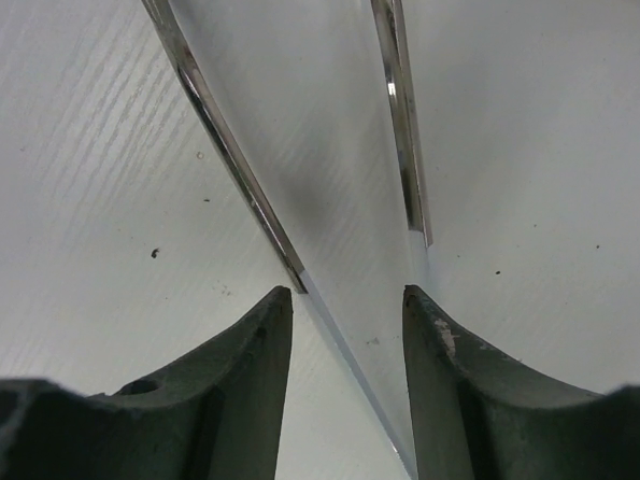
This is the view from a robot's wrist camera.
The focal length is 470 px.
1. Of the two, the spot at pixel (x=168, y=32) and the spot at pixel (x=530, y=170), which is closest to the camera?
Of the spot at pixel (x=168, y=32) and the spot at pixel (x=530, y=170), the shallower in depth is the spot at pixel (x=168, y=32).
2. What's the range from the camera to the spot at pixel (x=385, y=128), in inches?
The estimated depth of the spot at pixel (x=385, y=128) from the camera is 6.7 inches.
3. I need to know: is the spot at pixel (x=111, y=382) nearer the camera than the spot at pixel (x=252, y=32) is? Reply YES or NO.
NO
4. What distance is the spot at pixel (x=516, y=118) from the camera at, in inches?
The range from the camera to the spot at pixel (x=516, y=118) is 6.9 inches.
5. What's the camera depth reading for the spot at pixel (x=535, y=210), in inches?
The image puts the spot at pixel (x=535, y=210) at a depth of 7.4 inches.
